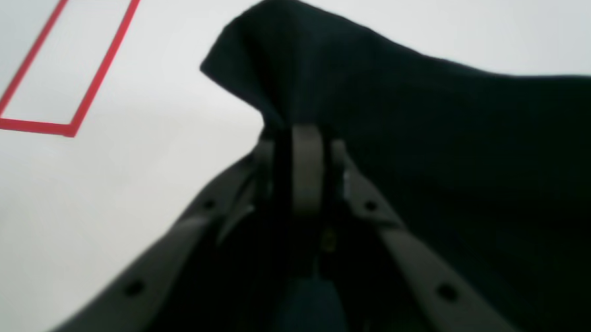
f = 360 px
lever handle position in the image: no lever handle in view
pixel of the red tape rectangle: column 64, row 62
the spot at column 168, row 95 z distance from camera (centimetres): 29.8
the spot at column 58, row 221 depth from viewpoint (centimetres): 25.8
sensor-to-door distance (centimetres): no door in this image
